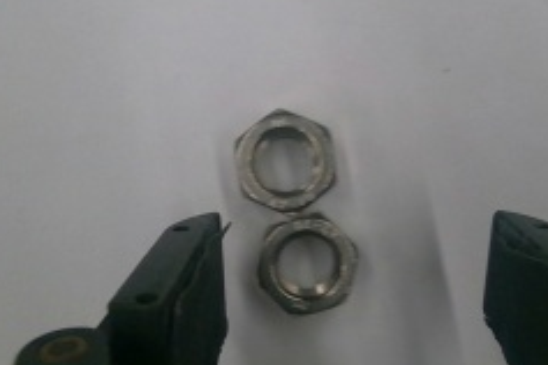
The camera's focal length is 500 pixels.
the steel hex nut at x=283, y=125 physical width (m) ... 0.02
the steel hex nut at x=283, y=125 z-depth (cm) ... 11
